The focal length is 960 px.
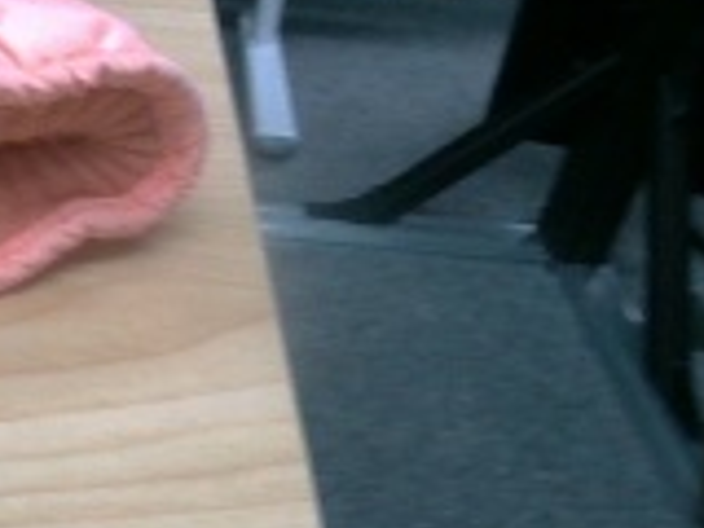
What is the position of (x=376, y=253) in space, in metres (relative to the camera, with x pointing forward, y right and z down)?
(1.305, 0.028, -0.013)

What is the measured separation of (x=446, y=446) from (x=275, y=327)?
87.1 centimetres

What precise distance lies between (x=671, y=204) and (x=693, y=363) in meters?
0.193

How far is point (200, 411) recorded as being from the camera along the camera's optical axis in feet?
0.570

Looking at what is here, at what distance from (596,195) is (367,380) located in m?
0.439

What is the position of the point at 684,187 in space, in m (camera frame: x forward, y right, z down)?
(1.236, 0.396, -0.091)

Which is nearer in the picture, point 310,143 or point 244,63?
point 310,143

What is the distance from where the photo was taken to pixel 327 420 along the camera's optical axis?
102.9cm

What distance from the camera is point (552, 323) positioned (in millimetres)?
1272

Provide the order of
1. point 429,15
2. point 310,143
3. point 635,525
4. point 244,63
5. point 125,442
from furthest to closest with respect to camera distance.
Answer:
point 429,15 → point 244,63 → point 310,143 → point 635,525 → point 125,442

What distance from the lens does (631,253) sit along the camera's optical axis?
1.379 m

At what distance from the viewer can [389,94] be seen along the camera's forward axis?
1738 mm

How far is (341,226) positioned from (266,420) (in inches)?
45.81

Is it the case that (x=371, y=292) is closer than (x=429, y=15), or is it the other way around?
(x=371, y=292)

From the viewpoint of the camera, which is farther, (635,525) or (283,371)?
(635,525)

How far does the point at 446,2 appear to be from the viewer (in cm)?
219.6

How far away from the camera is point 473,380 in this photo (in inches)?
44.89

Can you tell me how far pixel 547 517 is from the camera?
3.259 ft

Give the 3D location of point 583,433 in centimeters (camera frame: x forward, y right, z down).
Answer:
(111.7, 25.6, 19.3)

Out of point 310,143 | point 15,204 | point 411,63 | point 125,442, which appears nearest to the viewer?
point 125,442

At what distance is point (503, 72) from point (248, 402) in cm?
122.7

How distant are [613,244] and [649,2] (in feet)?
1.074

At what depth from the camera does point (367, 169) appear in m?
1.492
